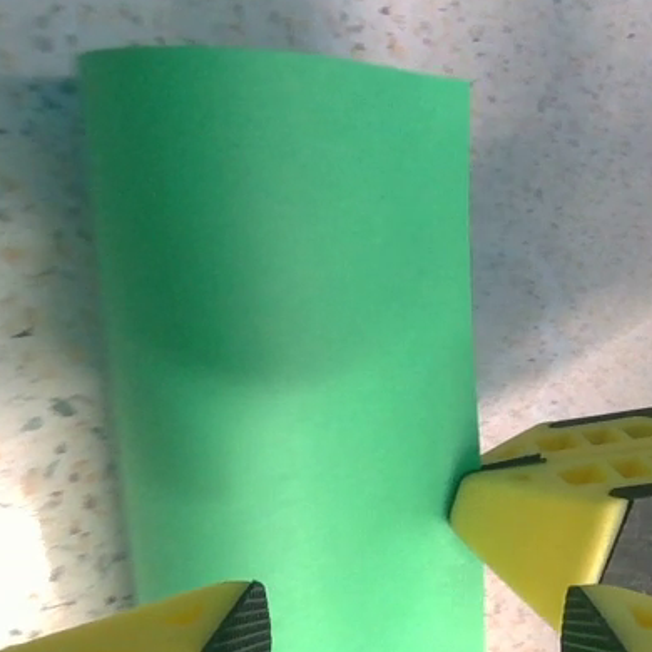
wrist-cam fingertip alignment to the green sheet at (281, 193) (cm) ... left 2.3, then up 5.0
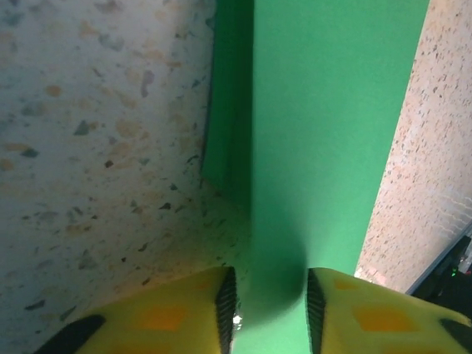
wrist-cam fingertip alignment to the green sheet at (337, 27) (cm) ... right 1.7, then up 6.6
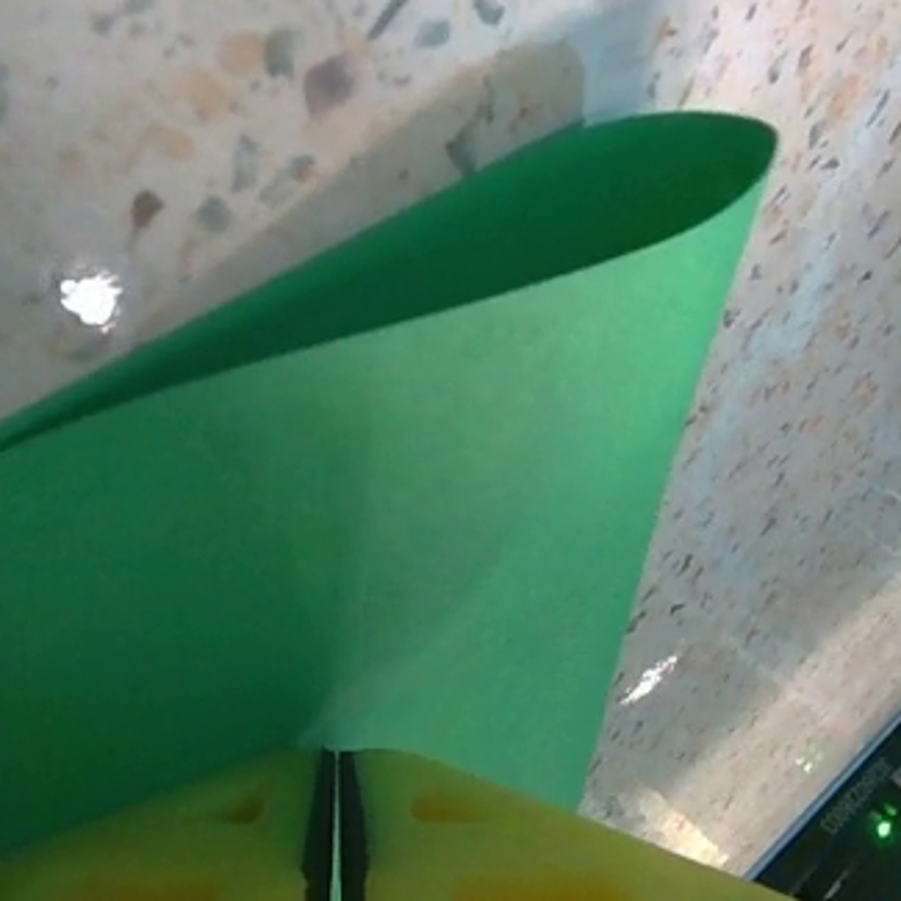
wrist-cam fingertip alignment to the green sheet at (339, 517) (cm) ... right 0.0, then up 3.4
